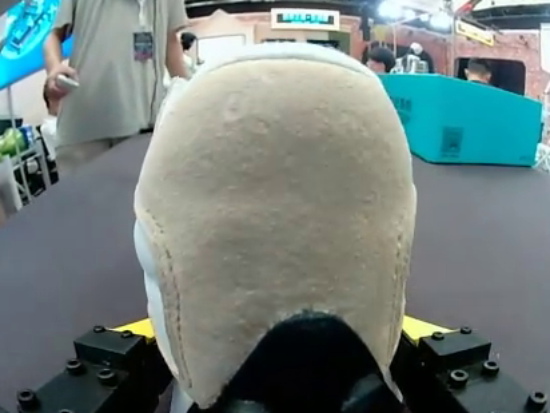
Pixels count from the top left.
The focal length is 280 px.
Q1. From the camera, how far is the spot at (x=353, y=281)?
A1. The spot at (x=353, y=281) sits 0.061 metres from the camera.

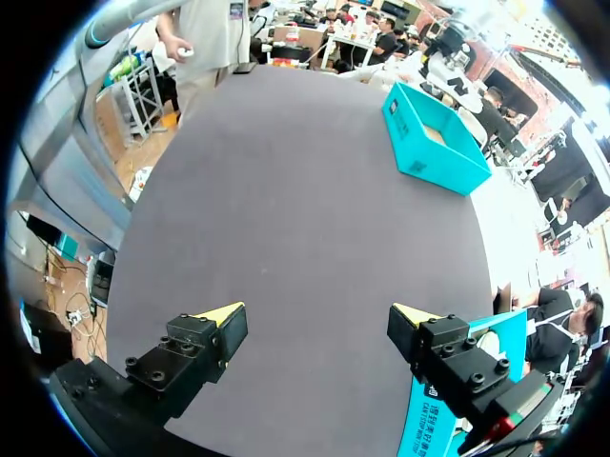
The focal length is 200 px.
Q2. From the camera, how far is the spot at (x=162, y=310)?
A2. The spot at (x=162, y=310) sits 0.257 metres from the camera.

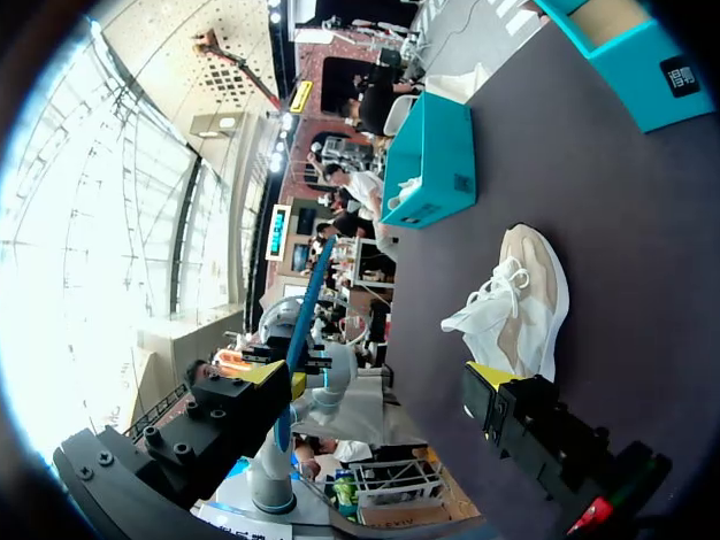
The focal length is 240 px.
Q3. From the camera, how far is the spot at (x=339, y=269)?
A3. The spot at (x=339, y=269) sits 3.086 metres from the camera.

